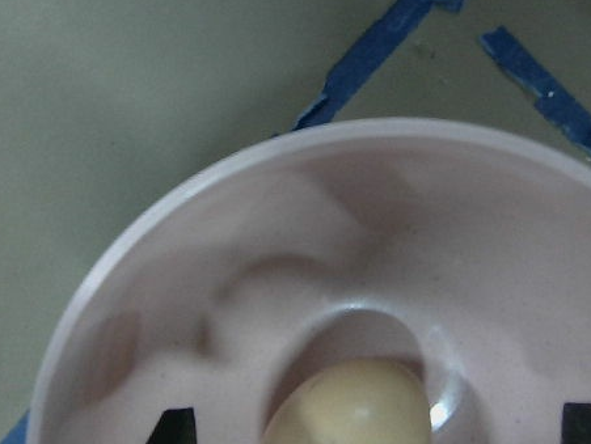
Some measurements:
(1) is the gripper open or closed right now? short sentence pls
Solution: The gripper is open.
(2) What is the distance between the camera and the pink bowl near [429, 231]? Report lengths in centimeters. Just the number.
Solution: 16.7
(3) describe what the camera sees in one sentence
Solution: A pale pink bowl with a smooth yellowish rounded object in it sits on a grey surface marked with strips of blue tape, with dark gripper tips at the bottom edge.
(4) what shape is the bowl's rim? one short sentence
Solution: The rim is round.
